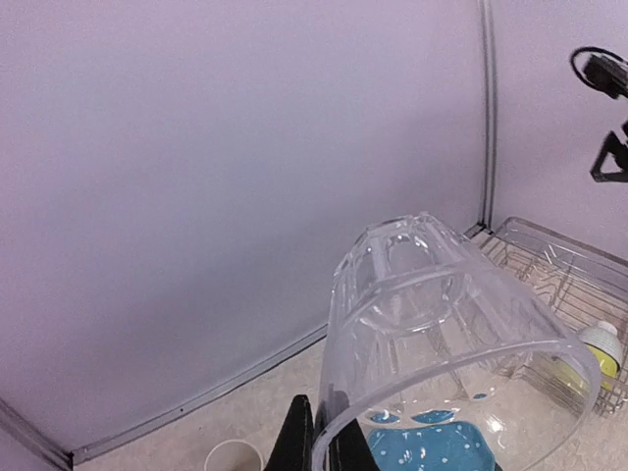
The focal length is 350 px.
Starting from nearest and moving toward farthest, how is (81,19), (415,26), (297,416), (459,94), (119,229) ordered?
(297,416) < (81,19) < (119,229) < (415,26) < (459,94)

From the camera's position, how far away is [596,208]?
1.990 ft

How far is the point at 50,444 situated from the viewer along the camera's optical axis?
44.4 cm

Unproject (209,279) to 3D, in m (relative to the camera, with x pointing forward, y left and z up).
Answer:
(0.528, 0.166, -0.068)

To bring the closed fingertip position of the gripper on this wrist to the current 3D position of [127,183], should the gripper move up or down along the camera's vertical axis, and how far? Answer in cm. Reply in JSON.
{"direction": "up", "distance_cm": 12.1}

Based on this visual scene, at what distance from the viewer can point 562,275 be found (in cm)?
66.1

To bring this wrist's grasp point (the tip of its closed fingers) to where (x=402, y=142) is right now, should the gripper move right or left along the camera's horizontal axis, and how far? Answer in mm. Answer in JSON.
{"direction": "right", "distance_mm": 170}

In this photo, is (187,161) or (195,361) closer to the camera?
(187,161)

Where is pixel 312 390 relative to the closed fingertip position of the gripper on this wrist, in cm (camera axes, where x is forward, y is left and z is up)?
(47.1, 0.6, -21.8)

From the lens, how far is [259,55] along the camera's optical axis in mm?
443

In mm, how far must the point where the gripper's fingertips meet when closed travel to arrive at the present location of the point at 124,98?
428

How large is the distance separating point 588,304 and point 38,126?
99.8cm

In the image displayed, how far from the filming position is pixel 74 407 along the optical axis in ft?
1.507

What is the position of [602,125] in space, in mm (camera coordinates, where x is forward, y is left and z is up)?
(521, -600, 231)

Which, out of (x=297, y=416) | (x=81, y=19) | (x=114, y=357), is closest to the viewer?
(x=297, y=416)

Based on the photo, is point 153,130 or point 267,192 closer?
point 153,130

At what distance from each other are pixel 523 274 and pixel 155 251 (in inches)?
29.57

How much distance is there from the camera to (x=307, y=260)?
62.2 centimetres

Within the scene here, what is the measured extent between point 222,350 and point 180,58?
1.592ft

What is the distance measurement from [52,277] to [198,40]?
380mm

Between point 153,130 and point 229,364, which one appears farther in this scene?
point 229,364

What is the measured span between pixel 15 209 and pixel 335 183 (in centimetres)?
50.1

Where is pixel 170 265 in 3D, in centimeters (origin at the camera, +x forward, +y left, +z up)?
(48.3, 21.5, -4.4)

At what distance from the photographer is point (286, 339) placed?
666 mm

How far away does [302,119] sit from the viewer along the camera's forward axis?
0.516 m

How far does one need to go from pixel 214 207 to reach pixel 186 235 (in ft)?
0.191

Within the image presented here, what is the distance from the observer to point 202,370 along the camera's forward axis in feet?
1.917
